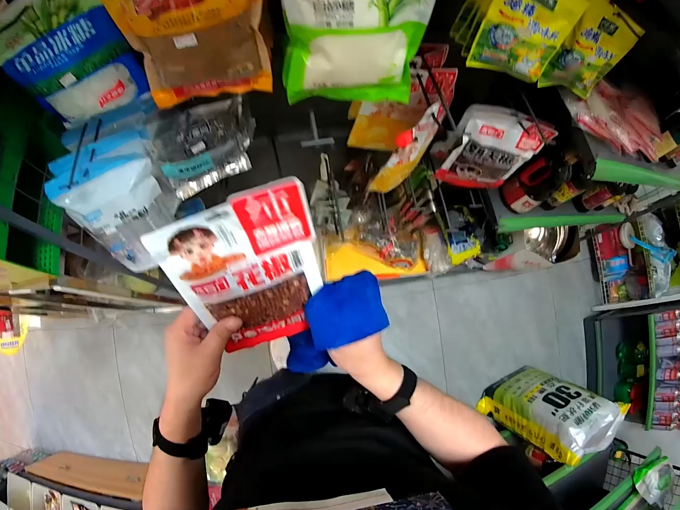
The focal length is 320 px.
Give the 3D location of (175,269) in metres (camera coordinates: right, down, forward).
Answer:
(-0.141, 0.012, 0.249)

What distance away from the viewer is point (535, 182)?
62.2cm

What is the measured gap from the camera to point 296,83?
0.29m

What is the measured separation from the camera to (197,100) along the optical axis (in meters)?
0.39

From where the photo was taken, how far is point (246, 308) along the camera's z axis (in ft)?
0.96

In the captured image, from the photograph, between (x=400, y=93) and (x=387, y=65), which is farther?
(x=400, y=93)

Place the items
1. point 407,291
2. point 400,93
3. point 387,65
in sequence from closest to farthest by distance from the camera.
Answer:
point 387,65, point 400,93, point 407,291

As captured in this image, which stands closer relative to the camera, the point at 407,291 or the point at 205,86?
the point at 205,86

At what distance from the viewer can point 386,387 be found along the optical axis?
34.5 cm

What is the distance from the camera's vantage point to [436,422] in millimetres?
335

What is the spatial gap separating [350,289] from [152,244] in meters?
0.19

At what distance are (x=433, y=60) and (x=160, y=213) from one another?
1.798 feet

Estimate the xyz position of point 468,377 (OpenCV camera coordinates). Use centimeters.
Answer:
(61.1, 57.1, 133.7)

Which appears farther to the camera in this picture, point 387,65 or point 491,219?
point 491,219

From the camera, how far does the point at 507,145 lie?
0.50 m

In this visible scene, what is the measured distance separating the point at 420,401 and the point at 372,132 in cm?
47.1

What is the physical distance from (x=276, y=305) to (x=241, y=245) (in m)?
0.08

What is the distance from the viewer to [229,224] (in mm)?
240

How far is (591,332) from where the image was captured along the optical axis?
52.62 inches

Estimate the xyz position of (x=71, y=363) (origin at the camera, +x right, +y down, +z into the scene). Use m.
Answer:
(-1.198, 0.487, 0.990)

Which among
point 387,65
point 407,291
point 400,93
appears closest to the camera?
point 387,65

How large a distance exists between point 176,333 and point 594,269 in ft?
6.70

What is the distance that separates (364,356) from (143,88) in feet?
1.31
